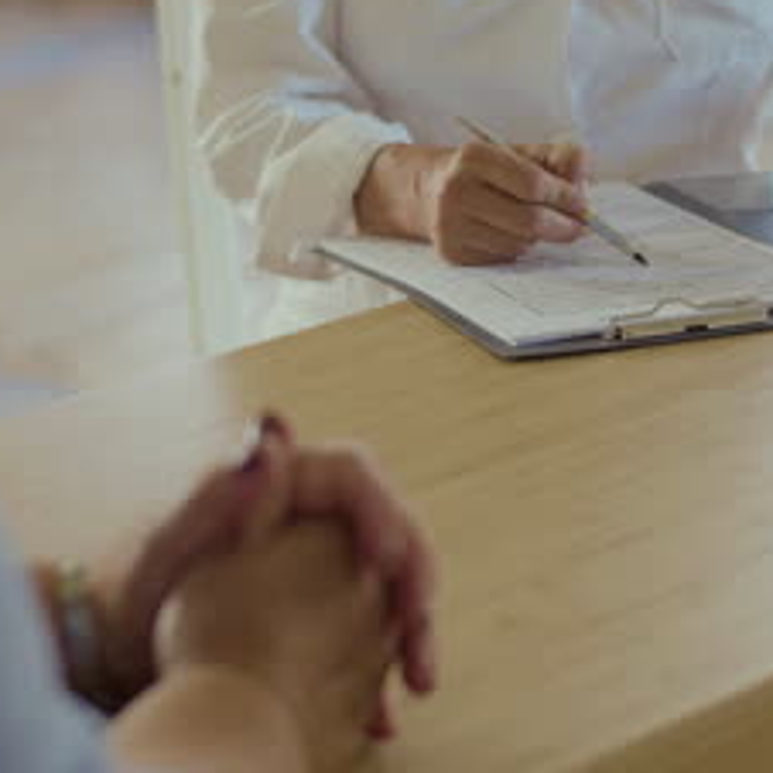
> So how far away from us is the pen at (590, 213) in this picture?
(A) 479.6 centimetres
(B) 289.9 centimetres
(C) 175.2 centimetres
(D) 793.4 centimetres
C
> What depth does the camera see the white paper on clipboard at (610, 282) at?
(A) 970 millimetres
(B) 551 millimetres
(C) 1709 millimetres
C
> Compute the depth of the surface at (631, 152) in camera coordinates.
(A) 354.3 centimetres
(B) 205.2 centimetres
B
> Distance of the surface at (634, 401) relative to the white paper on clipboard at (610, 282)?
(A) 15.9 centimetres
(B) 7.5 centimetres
A
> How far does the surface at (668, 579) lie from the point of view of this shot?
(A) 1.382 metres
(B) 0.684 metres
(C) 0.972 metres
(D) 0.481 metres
A
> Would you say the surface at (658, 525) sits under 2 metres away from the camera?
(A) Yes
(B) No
A
